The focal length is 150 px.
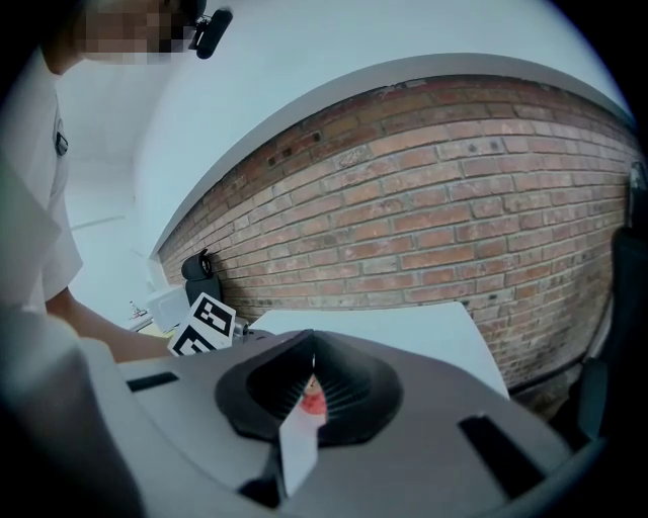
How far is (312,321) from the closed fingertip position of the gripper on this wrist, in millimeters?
485

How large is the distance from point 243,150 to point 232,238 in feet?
1.366

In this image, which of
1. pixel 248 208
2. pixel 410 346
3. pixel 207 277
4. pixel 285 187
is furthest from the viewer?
pixel 207 277

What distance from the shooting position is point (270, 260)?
628mm

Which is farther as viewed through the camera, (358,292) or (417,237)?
(358,292)

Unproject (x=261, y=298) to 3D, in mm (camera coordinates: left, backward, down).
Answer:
(302, -719, 208)

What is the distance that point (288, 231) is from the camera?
0.555 metres

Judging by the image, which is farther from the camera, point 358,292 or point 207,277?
point 207,277

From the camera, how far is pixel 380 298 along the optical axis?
0.489 meters

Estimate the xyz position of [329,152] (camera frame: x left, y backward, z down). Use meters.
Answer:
(-0.022, -0.422, -0.327)

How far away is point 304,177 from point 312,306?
0.485 metres

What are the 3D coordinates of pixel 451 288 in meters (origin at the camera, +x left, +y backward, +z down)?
(-0.398, -0.387, 0.098)

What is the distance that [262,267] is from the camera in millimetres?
658

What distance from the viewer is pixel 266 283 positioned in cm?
67.4

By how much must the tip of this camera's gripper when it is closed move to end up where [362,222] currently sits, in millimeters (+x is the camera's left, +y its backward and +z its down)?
(-130, -341, -160)

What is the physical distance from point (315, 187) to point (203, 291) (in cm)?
81.8

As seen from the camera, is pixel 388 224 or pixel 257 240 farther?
pixel 257 240

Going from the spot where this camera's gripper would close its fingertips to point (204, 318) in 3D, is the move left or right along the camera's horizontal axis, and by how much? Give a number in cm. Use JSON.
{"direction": "left", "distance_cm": 13.7}

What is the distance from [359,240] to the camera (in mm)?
467

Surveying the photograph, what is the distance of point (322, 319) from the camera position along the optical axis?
545 millimetres

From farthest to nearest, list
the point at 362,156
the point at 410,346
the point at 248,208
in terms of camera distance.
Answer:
1. the point at 248,208
2. the point at 362,156
3. the point at 410,346

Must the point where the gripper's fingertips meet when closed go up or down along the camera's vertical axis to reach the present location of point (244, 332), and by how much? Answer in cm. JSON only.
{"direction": "down", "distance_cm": 6.1}

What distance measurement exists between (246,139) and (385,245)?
54.8 cm

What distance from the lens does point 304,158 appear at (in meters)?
0.455

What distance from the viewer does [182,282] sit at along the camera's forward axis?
117.0 cm

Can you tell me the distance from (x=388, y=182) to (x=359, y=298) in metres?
0.385

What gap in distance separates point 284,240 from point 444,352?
59.5 cm
